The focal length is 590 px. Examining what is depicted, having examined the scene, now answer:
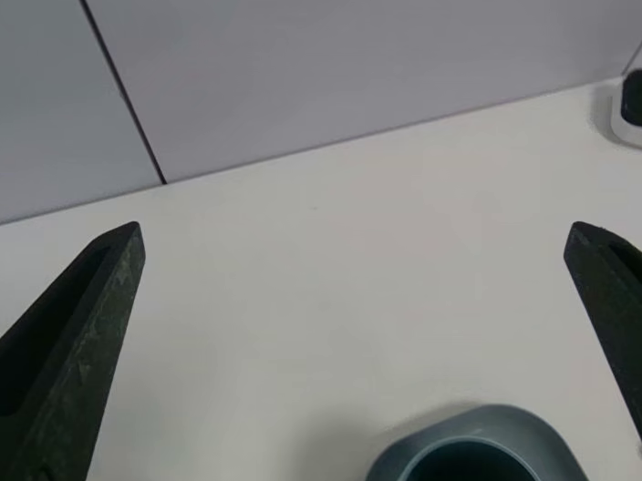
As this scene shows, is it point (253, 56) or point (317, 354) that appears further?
point (317, 354)

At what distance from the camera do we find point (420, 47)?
0.42 metres

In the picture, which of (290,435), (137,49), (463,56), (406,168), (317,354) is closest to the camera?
(137,49)

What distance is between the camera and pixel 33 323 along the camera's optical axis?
0.09m

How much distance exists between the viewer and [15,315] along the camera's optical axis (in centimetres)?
42.7

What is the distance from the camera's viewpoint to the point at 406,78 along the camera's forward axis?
0.45 metres

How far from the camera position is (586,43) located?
18.53 inches

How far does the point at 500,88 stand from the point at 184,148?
10.29 inches

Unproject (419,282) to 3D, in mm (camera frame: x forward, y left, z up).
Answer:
(435, -73, -31)

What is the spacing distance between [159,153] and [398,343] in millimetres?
225

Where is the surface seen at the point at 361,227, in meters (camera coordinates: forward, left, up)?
(0.459, -0.031, 0.010)

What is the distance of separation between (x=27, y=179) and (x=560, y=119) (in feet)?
1.41

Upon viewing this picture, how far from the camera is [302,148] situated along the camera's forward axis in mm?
486

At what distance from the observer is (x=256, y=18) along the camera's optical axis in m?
0.36

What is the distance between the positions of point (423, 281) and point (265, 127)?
0.544ft

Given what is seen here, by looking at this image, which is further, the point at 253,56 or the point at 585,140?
the point at 585,140

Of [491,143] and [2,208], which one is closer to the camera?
[2,208]

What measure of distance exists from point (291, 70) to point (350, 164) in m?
0.11

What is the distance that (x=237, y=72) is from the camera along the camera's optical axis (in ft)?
1.28

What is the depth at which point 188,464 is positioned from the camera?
1.228ft

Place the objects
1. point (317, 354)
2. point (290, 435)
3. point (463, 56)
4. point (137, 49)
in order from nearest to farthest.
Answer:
point (137, 49) < point (290, 435) < point (317, 354) < point (463, 56)

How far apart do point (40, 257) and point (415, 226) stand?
29.2cm

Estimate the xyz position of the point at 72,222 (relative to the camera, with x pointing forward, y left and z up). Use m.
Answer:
(0.465, 0.199, 0.014)
